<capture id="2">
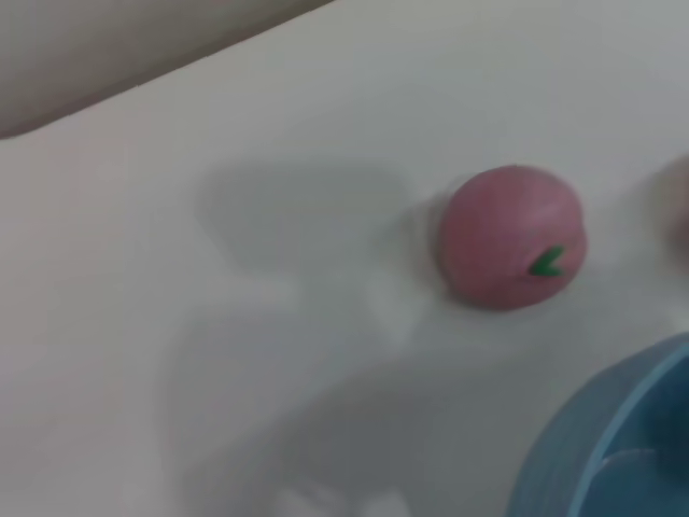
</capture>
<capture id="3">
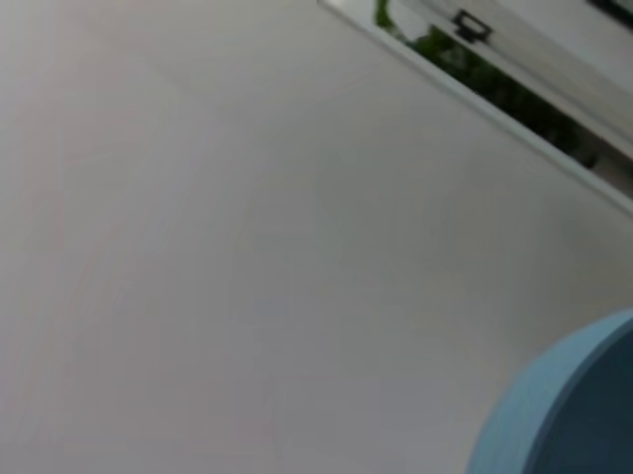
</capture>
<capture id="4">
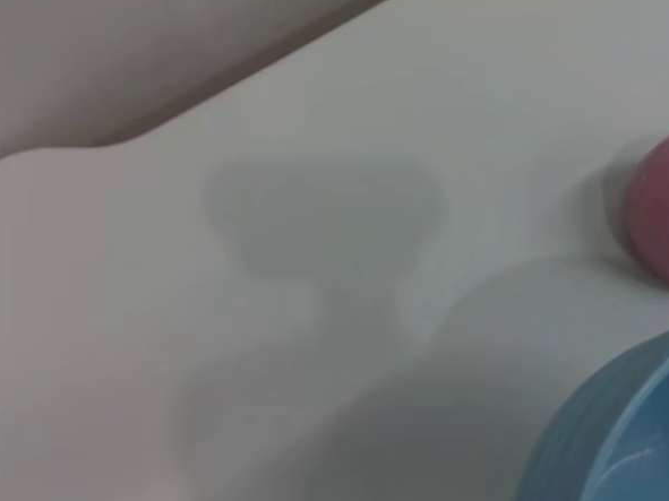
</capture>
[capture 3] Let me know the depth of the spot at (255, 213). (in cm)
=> The depth of the spot at (255, 213) is 69 centimeters.
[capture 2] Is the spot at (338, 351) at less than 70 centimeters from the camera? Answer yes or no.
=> Yes
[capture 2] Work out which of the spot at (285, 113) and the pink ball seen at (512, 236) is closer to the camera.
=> Between the spot at (285, 113) and the pink ball seen at (512, 236), the one that comes first in depth is the pink ball seen at (512, 236).
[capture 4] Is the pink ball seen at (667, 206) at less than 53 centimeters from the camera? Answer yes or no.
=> Yes
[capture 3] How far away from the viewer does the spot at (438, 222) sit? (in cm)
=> The spot at (438, 222) appears at a camera distance of 84 centimeters.
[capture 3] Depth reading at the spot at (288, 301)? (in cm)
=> In camera coordinates, the spot at (288, 301) has a depth of 63 centimeters.
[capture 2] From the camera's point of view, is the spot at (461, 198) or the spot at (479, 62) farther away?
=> In terms of distance to the camera, between the spot at (479, 62) and the spot at (461, 198) the larger belongs to the spot at (479, 62).
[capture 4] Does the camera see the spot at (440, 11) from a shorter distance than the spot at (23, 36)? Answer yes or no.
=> No
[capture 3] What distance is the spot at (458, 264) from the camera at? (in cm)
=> The camera is separated from the spot at (458, 264) by 80 centimeters.
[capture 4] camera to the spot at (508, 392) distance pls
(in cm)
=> The spot at (508, 392) has a depth from the camera of 27 centimeters.
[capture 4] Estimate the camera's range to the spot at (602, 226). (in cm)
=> The range from the camera to the spot at (602, 226) is 29 centimeters.
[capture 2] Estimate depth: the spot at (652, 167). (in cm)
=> In camera coordinates, the spot at (652, 167) has a depth of 34 centimeters.
